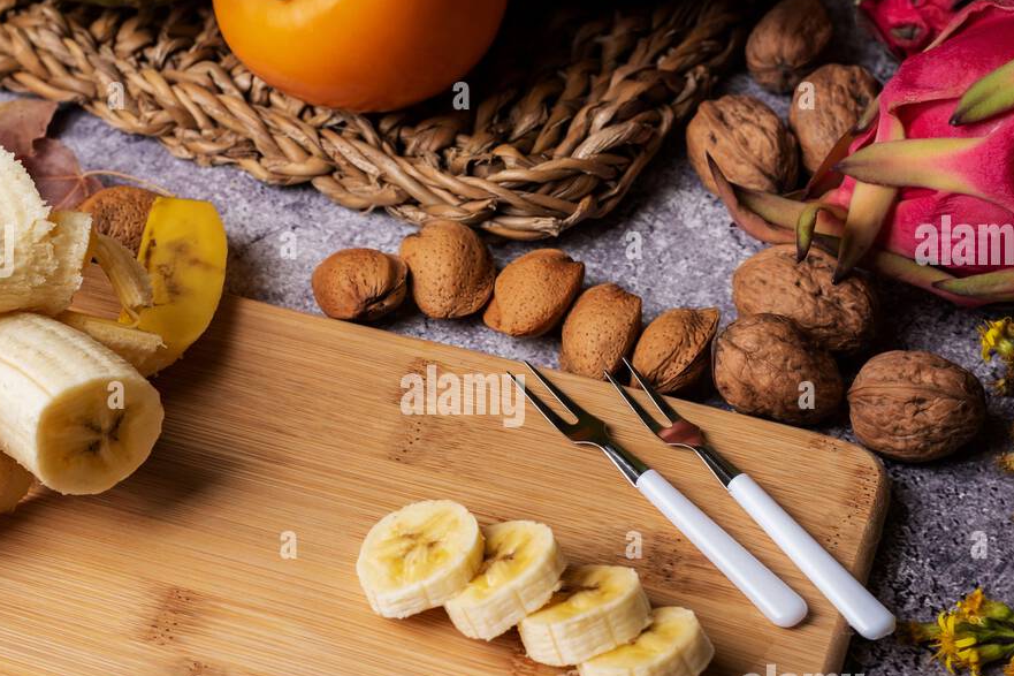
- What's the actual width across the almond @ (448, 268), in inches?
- About 1.0 inches
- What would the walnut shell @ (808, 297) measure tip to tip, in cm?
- About 4.1 centimeters
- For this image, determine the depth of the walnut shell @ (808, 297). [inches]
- About 22.0 inches
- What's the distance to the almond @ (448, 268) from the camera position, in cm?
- About 57.5 centimeters
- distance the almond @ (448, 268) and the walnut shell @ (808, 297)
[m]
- About 0.100 meters
